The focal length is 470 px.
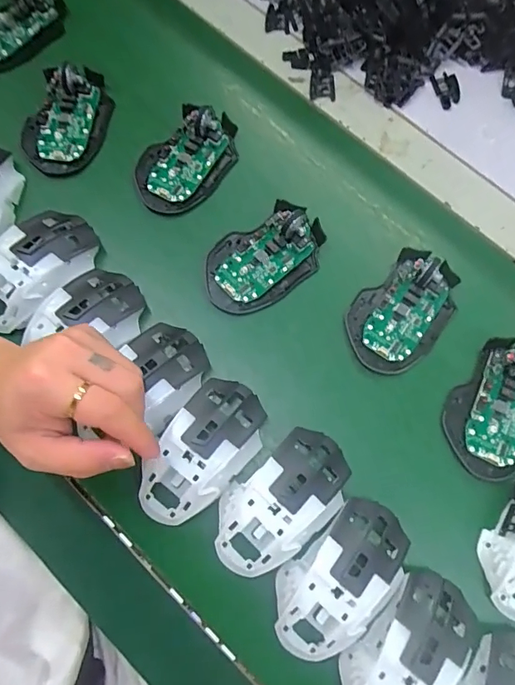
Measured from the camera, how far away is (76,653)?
34.6cm

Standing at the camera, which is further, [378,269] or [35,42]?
[35,42]

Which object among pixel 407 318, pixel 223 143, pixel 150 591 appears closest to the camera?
pixel 150 591

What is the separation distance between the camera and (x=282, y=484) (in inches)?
13.18

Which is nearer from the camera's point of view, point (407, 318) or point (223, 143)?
point (407, 318)

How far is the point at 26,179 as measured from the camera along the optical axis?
0.430 meters

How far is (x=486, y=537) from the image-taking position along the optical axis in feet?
1.173

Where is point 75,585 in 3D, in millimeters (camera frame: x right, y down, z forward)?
(-134, 180, 345)

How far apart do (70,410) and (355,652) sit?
25.8cm

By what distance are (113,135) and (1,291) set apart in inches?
7.53

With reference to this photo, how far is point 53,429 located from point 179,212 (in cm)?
23.2

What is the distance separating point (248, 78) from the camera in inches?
18.96

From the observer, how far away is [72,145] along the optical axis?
1.430 feet

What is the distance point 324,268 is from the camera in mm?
420

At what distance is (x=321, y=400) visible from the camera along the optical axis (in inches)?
15.30

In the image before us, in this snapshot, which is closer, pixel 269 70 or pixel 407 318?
pixel 407 318

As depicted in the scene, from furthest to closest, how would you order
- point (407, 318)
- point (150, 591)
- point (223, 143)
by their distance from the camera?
point (223, 143) > point (407, 318) > point (150, 591)

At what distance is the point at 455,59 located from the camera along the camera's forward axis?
486mm

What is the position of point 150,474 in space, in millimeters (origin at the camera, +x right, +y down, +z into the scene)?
(-78, 97, 344)

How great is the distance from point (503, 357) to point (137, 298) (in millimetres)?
310

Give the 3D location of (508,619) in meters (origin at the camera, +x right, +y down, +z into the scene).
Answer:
(0.184, 0.203, 0.343)

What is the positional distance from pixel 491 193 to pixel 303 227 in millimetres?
191

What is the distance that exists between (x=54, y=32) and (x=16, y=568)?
1.618ft
